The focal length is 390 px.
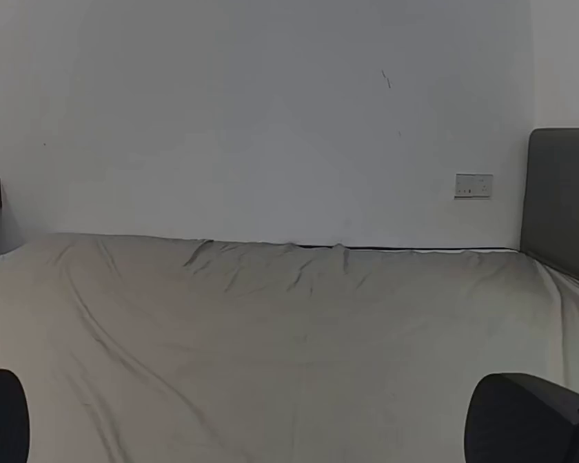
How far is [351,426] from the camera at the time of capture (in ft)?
1.87

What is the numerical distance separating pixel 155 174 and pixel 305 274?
0.69 m

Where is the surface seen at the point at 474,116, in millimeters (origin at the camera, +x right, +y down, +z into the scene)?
(751, -441, 1421)

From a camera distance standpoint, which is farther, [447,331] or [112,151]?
[112,151]

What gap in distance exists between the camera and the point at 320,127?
1411 mm

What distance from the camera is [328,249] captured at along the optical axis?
4.784 feet

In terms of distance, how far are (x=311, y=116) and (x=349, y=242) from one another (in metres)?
0.51

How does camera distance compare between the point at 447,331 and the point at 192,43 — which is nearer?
the point at 447,331

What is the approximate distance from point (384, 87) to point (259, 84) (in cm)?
47.4

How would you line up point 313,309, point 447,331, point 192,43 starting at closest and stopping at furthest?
point 447,331 → point 313,309 → point 192,43

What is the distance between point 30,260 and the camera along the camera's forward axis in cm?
113.1

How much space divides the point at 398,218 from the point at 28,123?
156.9cm

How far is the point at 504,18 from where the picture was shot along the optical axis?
132.3 cm

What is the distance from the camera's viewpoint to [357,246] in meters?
1.53

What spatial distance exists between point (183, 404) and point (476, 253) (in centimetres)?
127.6

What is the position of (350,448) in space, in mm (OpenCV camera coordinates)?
(94, 319, 521)

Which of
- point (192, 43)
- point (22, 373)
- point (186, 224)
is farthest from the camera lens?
point (186, 224)

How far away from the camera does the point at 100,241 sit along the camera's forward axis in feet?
4.53

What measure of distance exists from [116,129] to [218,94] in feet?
1.40

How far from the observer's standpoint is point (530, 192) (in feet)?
4.69

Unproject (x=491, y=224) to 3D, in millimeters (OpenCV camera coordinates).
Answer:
(853, -13, 1530)

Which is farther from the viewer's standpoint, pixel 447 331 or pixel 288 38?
pixel 288 38

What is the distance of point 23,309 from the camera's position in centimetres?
80.3
